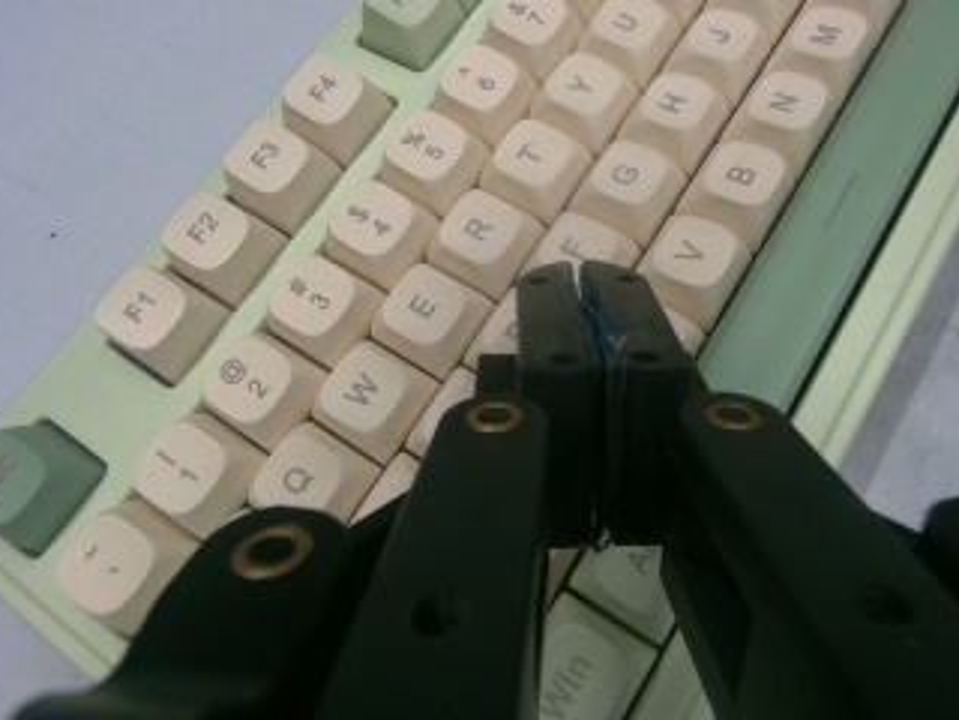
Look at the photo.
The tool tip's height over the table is 37 millimeters.
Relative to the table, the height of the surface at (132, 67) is 0 millimeters.
